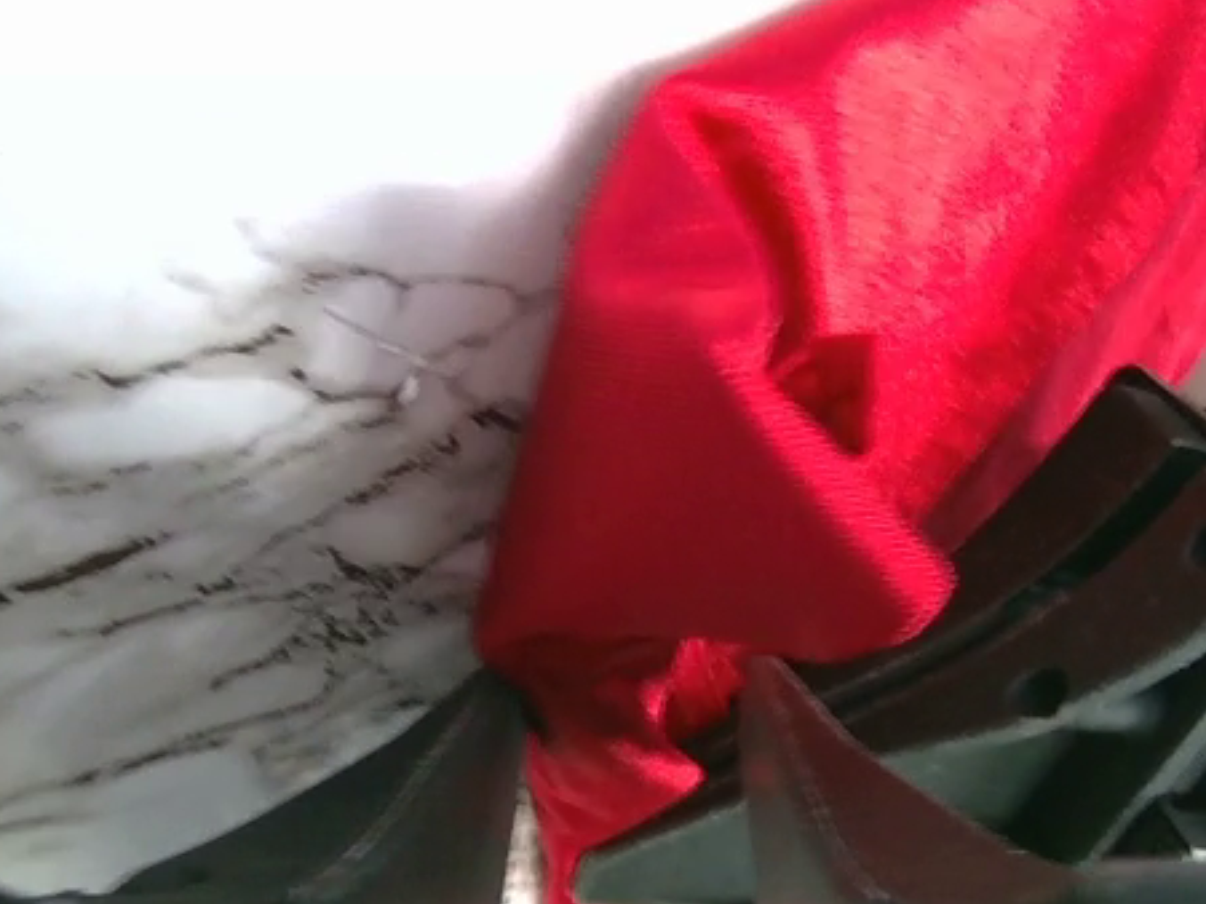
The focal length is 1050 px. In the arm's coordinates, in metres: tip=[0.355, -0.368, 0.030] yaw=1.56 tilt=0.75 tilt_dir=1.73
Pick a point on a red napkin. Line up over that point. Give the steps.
Red napkin: at (883, 234)
Going straight down, the gripper lands at: (628, 685)
Offset right in the picture ≈ 0.043 m
Offset up in the picture ≈ 0.054 m
Picture right, in the arm's axes = (cos(yaw), sin(yaw)) = (cos(1.56), sin(1.56)) = (0.011, 1.000)
Picture up, in the arm's axes = (-sin(yaw), cos(yaw)) = (-1.000, 0.011)
Move = offset right * picture right + offset up * picture up = 0.043 * (0.011, 1.000) + 0.054 * (-1.000, 0.011) = (-0.054, 0.044) m
Target = tip + move = (0.355, -0.368) + (-0.054, 0.044) = (0.301, -0.324) m
Length of the move = sqrt((-0.054)^2 + 0.044^2) = 0.070 m
Lined up already (within 0.02 m)? 0.070 >= 0.02, so no
